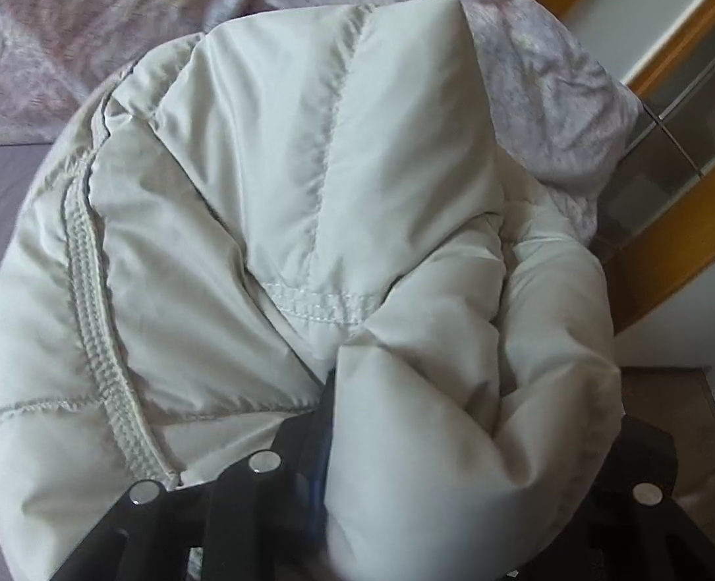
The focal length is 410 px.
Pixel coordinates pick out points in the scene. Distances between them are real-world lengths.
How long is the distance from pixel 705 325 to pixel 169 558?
237.2 centimetres

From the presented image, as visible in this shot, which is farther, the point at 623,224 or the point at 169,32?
the point at 623,224

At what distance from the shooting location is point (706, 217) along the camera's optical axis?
1.05 meters

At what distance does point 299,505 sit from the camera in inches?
2.84

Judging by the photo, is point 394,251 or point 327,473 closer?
point 327,473

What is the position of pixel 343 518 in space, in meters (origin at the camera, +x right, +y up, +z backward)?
(-0.003, -0.043, -0.068)

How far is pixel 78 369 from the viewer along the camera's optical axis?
148mm

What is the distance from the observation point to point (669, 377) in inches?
88.36

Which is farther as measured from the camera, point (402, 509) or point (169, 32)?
point (169, 32)

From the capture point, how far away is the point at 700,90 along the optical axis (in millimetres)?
800

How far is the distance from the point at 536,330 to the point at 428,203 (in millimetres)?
43

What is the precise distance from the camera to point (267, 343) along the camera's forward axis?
13.1 centimetres

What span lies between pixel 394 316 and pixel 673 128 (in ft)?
4.66

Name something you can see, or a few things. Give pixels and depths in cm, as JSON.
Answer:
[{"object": "pale grey-white padded jacket", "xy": [282, 228], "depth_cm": 12.7}]

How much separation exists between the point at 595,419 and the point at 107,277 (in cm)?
18.1

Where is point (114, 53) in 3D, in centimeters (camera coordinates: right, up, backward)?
(-23.4, 21.8, -28.0)

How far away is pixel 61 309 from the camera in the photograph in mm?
149

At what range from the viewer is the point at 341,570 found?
0.06 metres
